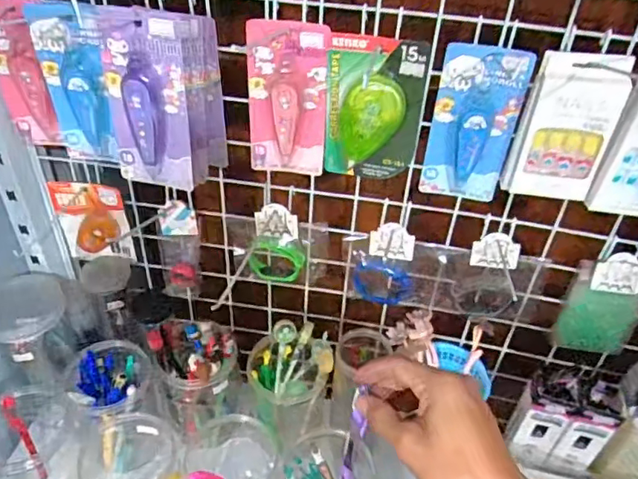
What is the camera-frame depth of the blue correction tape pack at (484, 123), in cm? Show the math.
Opposite edges: (494, 45), (462, 198)
Physical span across the line of sight: about 14.6 cm
Apparent span = sqrt((494 - 462)^2 + (198 - 45)^2) = 156 px
Focal length: about 560 px
Depth = focal length * physical span / apparent span = 560 * 14.6 / 156 = 52.4 cm
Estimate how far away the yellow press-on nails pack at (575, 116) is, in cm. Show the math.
Opposite edges: (593, 53), (542, 197)
Physical span across the line of sight: about 13.4 cm
Apparent span = sqrt((593 - 542)^2 + (197 - 53)^2) = 153 px
Depth = focal length * physical span / apparent span = 560 * 13.4 / 153 = 49.0 cm
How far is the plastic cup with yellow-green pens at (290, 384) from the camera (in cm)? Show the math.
Opposite edges: (283, 319), (283, 450)
Physical span across the line of sight: about 16.3 cm
Apparent span = 450 - 319 = 131 px
Depth = focal length * physical span / apparent span = 560 * 16.3 / 131 = 69.7 cm
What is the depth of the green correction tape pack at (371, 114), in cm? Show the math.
Opposite edges: (377, 36), (377, 178)
Physical span across the line of sight: about 13.5 cm
Apparent span = 178 - 36 = 142 px
Depth = focal length * physical span / apparent span = 560 * 13.5 / 142 = 53.2 cm
